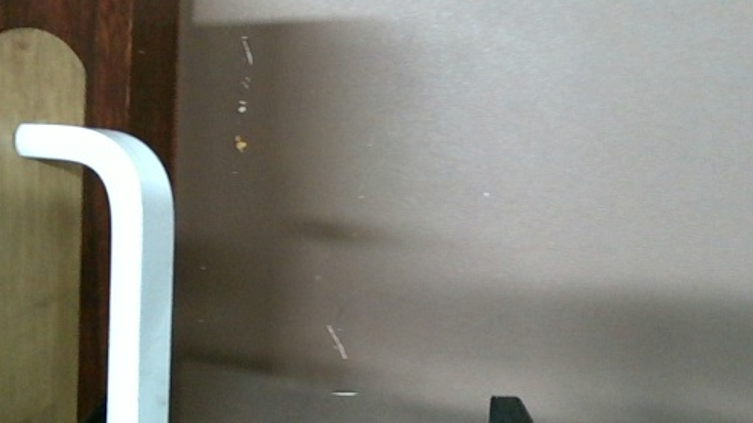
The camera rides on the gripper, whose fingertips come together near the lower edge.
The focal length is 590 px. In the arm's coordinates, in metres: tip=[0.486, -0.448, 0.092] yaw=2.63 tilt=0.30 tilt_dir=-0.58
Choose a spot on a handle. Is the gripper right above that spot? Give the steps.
Handle: at (137, 330)
Where the gripper would land: (400, 310)
Error right in the image ≈ -0.023 m
Error up in the image ≈ 0.035 m (measured in the arm's xy plane; from this camera angle, the point appears below the landing spot)
Image right, in the arm's axes = (cos(yaw), sin(yaw)) = (cos(2.63), sin(2.63)) = (-0.872, 0.490)
Image up, in the arm's axes = (-sin(yaw), cos(yaw)) = (-0.490, -0.872)
Move = error right * image right + error up * image up = -0.023 * (-0.872, 0.490) + 0.035 * (-0.490, -0.872) = (0.003, -0.042) m
Target = tip + move = (0.486, -0.448) + (0.003, -0.042) = (0.489, -0.490) m
Length of the move = sqrt(0.003^2 + (-0.042)^2) = 0.042 m
Lined up (within 0.02 m)? 0.042 >= 0.02, so no
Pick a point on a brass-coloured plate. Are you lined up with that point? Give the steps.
Brass-coloured plate: at (23, 257)
Where the gripper would land: (400, 310)
Error right in the image ≈ -0.061 m
Error up in the image ≈ 0.048 m
Image right, in the arm's axes = (cos(yaw), sin(yaw)) = (cos(2.63), sin(2.63)) = (-0.872, 0.490)
Image up, in the arm's axes = (-sin(yaw), cos(yaw)) = (-0.490, -0.872)
Move = error right * image right + error up * image up = -0.061 * (-0.872, 0.490) + 0.048 * (-0.490, -0.872) = (0.030, -0.072) m
Target = tip + move = (0.486, -0.448) + (0.030, -0.072) = (0.516, -0.520) m
Length of the move = sqrt(0.030^2 + (-0.072)^2) = 0.078 m
Lined up (within 0.02 m)? 0.078 >= 0.02, so no
